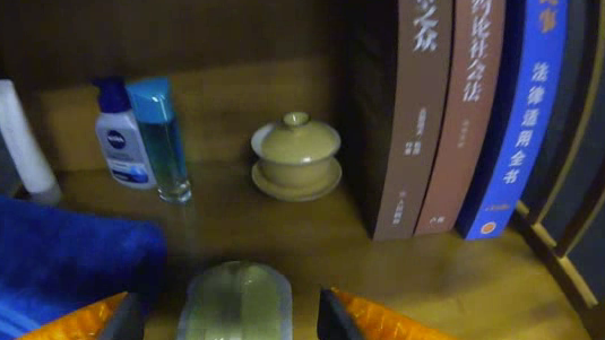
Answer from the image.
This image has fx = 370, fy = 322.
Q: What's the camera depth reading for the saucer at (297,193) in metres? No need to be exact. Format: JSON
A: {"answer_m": 0.34}
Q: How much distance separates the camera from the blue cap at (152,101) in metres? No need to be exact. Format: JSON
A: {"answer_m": 0.28}
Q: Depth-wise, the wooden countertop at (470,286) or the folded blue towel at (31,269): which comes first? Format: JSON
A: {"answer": "folded blue towel"}
